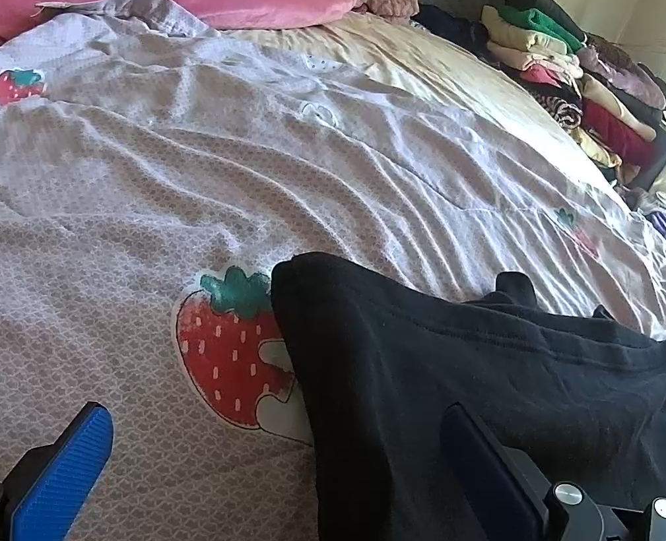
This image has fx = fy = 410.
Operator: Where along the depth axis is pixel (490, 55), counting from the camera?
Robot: About 146.8 cm
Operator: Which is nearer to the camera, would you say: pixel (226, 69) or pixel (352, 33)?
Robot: Pixel (226, 69)
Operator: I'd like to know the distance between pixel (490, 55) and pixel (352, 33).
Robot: About 96.7 cm
